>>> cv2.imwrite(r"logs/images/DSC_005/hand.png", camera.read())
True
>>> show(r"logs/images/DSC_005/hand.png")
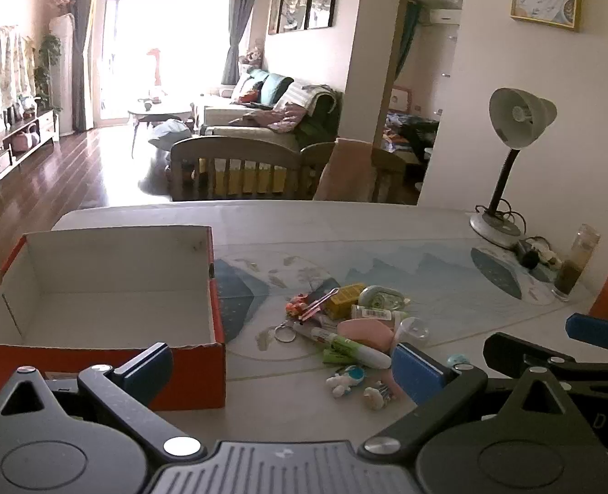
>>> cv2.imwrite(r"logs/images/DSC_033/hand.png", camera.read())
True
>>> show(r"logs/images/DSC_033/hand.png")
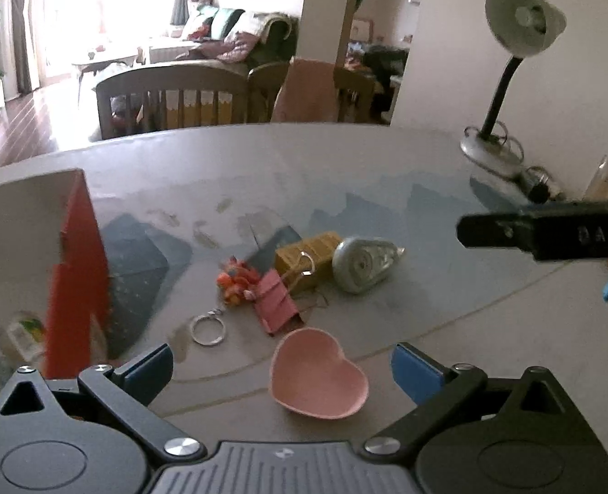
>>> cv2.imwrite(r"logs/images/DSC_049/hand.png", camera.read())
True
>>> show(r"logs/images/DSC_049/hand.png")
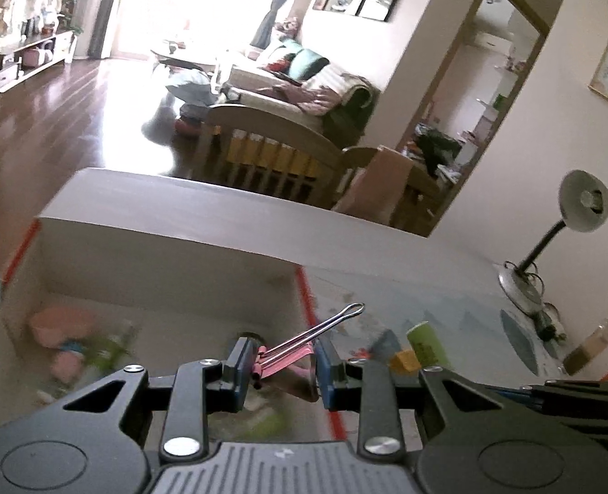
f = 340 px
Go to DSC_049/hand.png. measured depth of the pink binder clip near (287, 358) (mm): 157
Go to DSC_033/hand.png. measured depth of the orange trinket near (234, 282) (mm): 298
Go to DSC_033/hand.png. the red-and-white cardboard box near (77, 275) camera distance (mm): 189
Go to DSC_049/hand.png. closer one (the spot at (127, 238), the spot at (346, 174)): spot at (127, 238)
